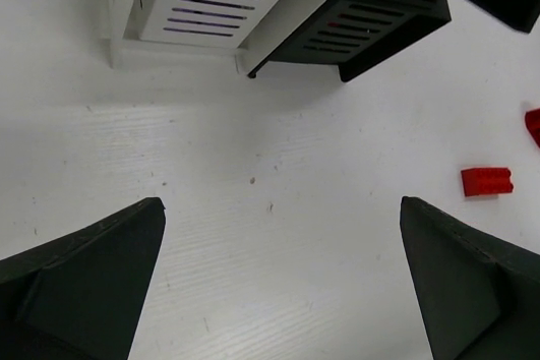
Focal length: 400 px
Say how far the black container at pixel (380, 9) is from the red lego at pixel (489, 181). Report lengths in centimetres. 27.1 cm
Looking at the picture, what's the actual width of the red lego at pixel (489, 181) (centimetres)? 3.0 cm
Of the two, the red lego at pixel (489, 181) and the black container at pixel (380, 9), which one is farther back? the red lego
